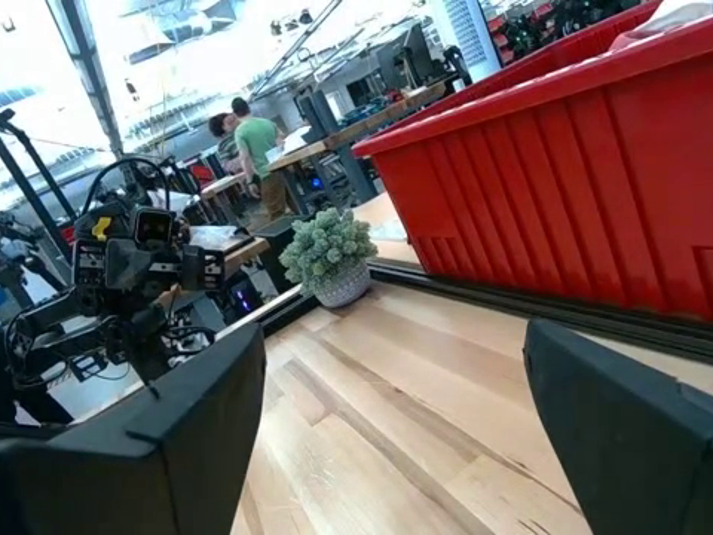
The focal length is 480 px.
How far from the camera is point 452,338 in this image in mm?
510

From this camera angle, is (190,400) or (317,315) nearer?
(190,400)

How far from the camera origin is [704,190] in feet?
0.990

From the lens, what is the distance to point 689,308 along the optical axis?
35.9 cm

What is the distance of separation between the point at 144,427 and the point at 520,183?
1.407ft

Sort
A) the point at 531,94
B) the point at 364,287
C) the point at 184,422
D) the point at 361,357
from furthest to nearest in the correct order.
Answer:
1. the point at 364,287
2. the point at 361,357
3. the point at 531,94
4. the point at 184,422

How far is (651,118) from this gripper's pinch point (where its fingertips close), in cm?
29.0

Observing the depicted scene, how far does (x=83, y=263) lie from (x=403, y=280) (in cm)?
42.4

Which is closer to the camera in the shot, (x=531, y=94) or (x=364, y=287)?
(x=531, y=94)

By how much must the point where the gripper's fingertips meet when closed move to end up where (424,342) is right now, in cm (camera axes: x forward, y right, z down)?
(41.8, 6.3, 6.3)

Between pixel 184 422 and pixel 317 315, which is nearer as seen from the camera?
pixel 184 422

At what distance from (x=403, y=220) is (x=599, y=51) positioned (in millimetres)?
413

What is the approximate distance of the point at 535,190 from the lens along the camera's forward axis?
427 millimetres

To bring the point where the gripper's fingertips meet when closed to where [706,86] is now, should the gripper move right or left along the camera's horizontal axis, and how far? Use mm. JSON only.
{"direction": "right", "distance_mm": 190}

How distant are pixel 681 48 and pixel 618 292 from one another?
0.207 meters

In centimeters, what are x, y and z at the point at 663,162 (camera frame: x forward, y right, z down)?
(31.5, 20.3, -6.9)

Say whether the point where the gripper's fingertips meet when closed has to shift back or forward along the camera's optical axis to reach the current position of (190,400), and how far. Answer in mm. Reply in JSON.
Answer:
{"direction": "back", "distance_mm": 42}

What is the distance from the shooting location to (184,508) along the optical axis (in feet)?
0.212

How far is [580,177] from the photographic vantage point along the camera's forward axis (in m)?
0.378

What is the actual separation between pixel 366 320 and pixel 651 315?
1.174 feet

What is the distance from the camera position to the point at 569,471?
88 mm

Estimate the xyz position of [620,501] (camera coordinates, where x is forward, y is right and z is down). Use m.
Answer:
(0.076, 0.042, 0.037)

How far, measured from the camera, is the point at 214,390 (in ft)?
0.238

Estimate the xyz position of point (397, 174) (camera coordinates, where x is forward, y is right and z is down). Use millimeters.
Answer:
(609, 52, -117)

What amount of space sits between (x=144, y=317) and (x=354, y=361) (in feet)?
1.009

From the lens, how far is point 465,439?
36.1 centimetres

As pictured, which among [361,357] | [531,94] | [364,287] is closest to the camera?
[531,94]
